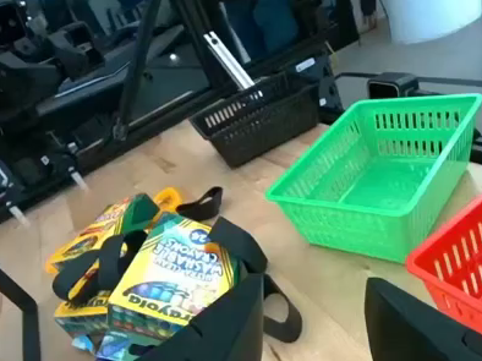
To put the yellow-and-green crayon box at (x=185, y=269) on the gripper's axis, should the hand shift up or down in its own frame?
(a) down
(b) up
a

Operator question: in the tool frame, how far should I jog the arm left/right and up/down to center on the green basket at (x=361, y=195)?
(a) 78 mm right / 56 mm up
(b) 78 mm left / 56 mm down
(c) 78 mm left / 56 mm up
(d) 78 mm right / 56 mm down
d

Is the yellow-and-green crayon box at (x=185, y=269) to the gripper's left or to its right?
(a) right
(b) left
b

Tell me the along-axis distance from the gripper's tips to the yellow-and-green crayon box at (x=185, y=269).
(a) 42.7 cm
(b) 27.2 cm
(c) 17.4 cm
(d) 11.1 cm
c

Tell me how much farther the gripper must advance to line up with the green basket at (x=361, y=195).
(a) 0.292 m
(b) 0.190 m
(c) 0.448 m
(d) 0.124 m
a

